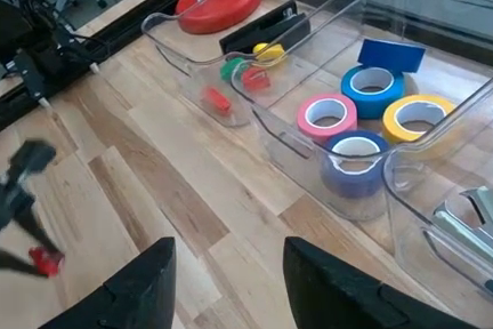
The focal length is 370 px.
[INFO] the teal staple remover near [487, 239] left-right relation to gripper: right
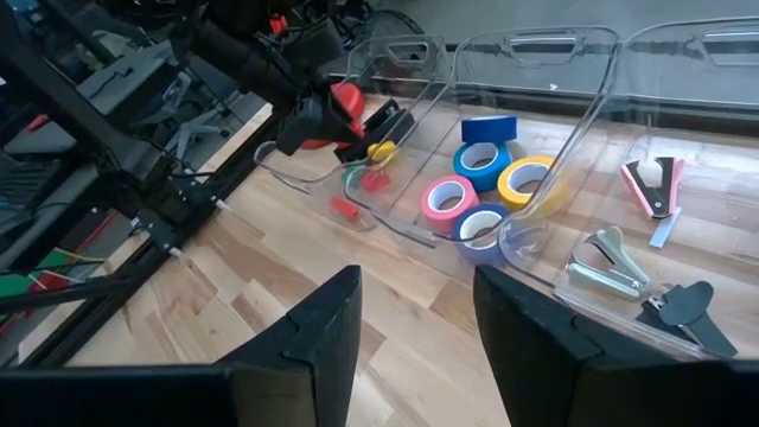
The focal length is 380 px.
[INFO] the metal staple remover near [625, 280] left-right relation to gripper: right
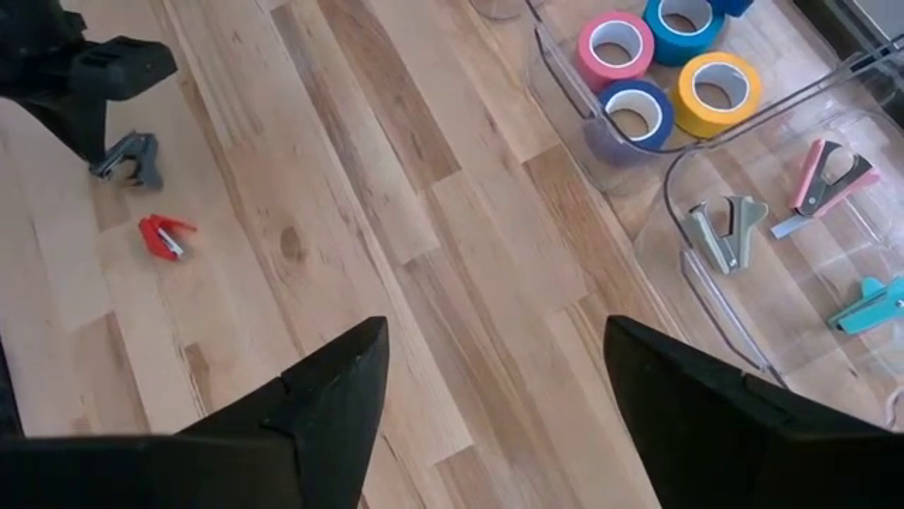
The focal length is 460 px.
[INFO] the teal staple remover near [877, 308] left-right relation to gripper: right
